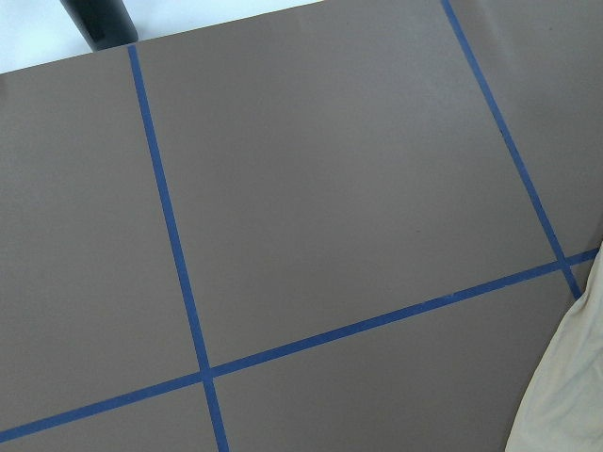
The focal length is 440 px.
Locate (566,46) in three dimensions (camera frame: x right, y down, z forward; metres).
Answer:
(0.338, -0.232, 0.556)

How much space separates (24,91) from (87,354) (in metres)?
0.315

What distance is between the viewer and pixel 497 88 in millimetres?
536

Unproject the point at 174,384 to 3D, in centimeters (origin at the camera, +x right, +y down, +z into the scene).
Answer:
(-12.6, 15.5, 43.5)

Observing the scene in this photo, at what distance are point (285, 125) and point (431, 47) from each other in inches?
8.38

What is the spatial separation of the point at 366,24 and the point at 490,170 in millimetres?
238

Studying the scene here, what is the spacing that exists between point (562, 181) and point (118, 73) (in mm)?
536

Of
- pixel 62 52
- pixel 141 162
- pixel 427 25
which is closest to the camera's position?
pixel 141 162

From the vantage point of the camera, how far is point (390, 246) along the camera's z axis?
48.0 centimetres

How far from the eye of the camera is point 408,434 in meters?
0.432

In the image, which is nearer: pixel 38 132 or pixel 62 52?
pixel 38 132

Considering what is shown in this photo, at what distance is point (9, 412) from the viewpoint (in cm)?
42.2

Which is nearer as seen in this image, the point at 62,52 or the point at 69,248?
the point at 69,248

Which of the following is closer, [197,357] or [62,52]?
[197,357]

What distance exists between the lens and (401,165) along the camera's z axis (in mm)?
505

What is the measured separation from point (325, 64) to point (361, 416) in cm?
40.1

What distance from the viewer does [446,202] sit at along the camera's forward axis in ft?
1.624

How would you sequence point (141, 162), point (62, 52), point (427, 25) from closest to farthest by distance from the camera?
point (141, 162) → point (427, 25) → point (62, 52)

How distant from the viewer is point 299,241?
0.477m

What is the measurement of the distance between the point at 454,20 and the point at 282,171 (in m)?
0.303

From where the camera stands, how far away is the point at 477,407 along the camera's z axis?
44.0 centimetres

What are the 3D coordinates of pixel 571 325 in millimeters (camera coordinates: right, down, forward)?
(282, 101, 458)

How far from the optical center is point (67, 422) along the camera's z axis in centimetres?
42.2
